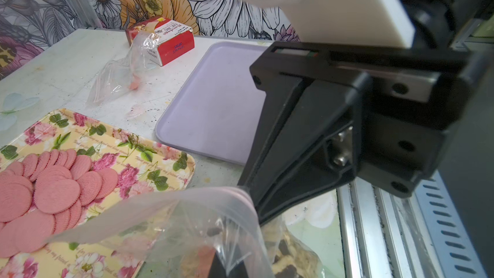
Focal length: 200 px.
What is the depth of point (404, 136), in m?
0.090
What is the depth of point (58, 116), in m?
0.352
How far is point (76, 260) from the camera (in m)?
0.215
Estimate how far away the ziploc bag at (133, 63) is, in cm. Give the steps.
True size ~ 18.5 cm
Opposite edges: (89, 105), (158, 41)
Apparent size = sqrt((158 - 89)**2 + (105 - 41)**2) = 94 px
Distance from the camera = focal length * true size / apparent size = 200 * 18.5 / 94 = 39.4 cm
